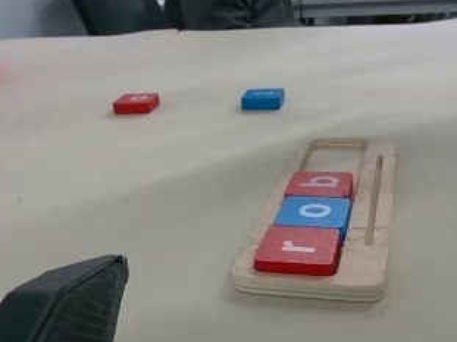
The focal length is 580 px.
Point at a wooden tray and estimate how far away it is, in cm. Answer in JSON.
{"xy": [359, 281], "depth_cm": 20.1}
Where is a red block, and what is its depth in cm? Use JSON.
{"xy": [290, 251], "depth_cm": 21.1}
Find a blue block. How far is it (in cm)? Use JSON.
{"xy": [257, 100], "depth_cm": 41.5}
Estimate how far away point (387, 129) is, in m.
0.364
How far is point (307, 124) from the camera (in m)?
0.385
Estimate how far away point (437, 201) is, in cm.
27.4
